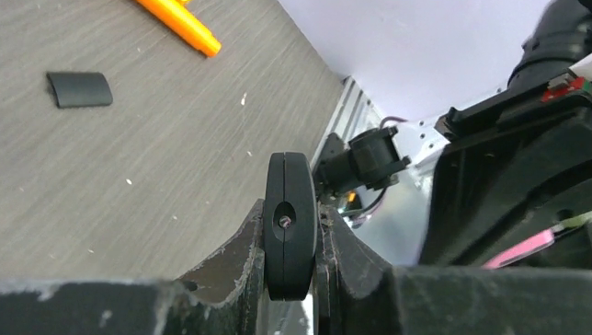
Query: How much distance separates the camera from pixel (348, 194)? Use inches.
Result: Roughly 26.5in.
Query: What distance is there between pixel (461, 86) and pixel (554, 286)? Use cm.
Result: Approximately 87.1cm.
